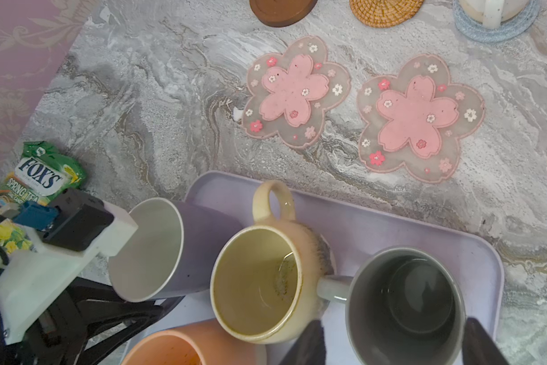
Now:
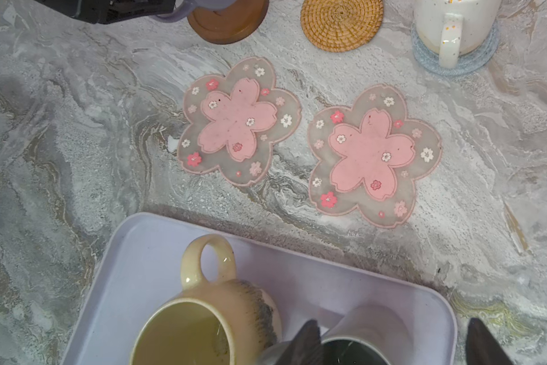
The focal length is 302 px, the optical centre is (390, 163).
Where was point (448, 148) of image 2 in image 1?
[490, 108]
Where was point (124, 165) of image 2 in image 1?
[197, 133]
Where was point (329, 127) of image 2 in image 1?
[377, 93]
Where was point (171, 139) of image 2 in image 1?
[236, 110]
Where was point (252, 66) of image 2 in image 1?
[306, 44]
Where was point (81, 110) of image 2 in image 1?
[161, 89]
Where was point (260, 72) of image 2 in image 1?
[314, 49]
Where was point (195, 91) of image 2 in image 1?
[256, 68]
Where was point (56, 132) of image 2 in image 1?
[141, 107]
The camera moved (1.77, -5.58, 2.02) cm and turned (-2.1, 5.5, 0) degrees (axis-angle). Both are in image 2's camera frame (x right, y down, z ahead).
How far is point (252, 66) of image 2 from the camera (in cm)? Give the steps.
Match in image 1: (306, 44)
Lens distortion: small, but non-square pixels can throw off triangulation
Depth by eye ≈ 38.3 cm
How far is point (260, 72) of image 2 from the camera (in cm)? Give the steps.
Match in image 1: (314, 49)
Lens distortion: small, but non-square pixels can throw off triangulation
Depth by eye ≈ 37.9 cm
